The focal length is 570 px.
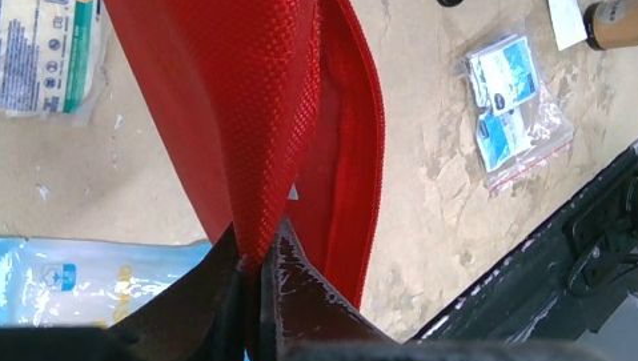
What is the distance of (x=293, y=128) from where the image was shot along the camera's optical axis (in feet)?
0.316

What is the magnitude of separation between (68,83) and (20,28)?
0.035 metres

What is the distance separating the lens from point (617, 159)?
570 millimetres

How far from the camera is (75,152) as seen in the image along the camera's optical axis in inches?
11.98

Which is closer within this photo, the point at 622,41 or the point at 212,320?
the point at 212,320

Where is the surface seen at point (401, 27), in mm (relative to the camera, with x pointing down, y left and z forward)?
(-113, -60, 416)

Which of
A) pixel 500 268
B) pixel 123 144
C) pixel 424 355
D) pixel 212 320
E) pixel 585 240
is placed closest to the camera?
pixel 424 355

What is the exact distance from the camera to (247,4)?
78 mm

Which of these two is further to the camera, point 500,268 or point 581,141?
point 581,141

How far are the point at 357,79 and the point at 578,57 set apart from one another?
1.494 ft

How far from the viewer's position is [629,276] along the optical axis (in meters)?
0.576

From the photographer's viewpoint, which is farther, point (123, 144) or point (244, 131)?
point (123, 144)

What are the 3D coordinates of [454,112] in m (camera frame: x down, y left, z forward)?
(-0.054, -0.106, 0.451)

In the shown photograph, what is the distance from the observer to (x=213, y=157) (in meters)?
0.110

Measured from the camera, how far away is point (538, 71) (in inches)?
19.59

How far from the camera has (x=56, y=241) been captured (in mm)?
302

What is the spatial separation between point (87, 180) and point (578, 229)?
1.389 feet

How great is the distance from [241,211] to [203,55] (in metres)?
0.029

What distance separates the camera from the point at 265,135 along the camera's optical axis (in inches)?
3.55

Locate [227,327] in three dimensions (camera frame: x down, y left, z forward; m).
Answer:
(0.021, 0.013, 0.083)

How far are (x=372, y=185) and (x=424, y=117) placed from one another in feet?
0.925

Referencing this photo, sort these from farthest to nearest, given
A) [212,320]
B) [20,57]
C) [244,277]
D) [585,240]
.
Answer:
[585,240], [20,57], [244,277], [212,320]
